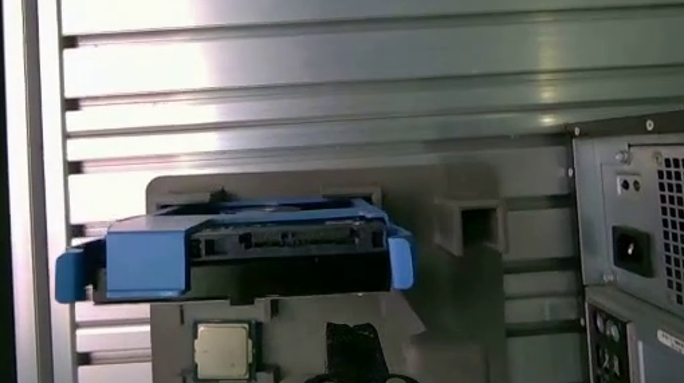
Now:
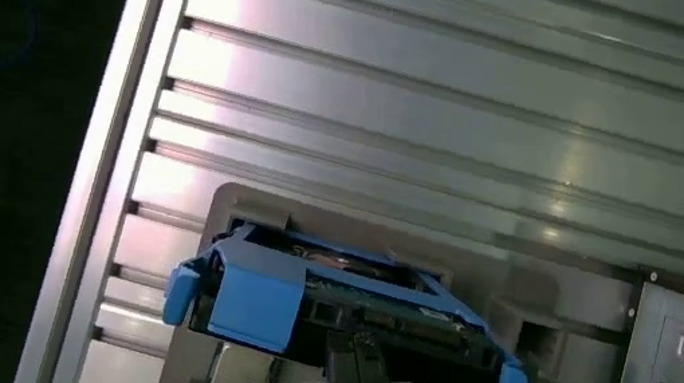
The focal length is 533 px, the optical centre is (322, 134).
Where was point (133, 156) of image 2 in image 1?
[59, 183]
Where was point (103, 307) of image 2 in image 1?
[79, 332]
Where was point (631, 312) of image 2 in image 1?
[570, 172]
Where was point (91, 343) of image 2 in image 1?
[80, 369]
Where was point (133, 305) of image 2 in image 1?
[108, 322]
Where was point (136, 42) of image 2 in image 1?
[25, 76]
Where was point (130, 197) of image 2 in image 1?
[70, 222]
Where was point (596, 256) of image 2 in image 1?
[523, 132]
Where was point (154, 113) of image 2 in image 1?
[66, 136]
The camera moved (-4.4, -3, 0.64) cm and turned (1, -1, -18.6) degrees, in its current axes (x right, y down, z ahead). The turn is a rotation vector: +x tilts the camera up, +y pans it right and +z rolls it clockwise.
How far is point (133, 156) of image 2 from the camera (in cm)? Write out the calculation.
Same point in image 1: (59, 183)
Lens distortion: small
Corrected for the turn = (59, 183) rotated by (-1, 1, 18.6) degrees = (67, 107)
Parallax in x = 67 - 133 = -66 px
Pixels from centre = 67 - 322 = -255 px
Depth = (focal length * move right - pixels from centre * move ahead) / parallax = (533 * (-4.4) - (-255) * 0.64) / (-66) = (-2345.2 - (-163.2)) / (-66) = -2182 / (-66) = 33.1 cm
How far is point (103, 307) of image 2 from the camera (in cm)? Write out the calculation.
Same point in image 1: (79, 332)
Lens distortion: small
Corrected for the turn = (79, 332) rotated by (-1, 1, 18.6) degrees = (37, 254)
Parallax in x = 37 - 103 = -66 px
Pixels from centre = 37 - 322 = -285 px
Depth = (focal length * move right - pixels from centre * move ahead) / parallax = (533 * (-4.4) - (-285) * 0.64) / (-66) = (-2345.2 - (-182.4)) / (-66) = -2162.8 / (-66) = 32.8 cm
